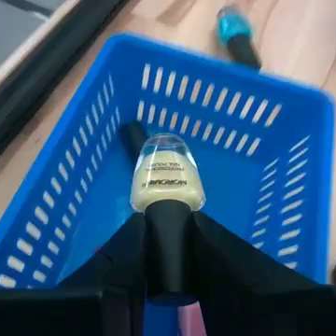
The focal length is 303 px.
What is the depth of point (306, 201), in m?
0.125
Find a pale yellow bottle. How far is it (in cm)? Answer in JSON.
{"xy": [163, 177], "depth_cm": 10.7}
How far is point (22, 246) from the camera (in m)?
0.116
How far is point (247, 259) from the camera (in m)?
0.070
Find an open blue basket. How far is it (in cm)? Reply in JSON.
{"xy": [289, 197], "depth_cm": 13.9}
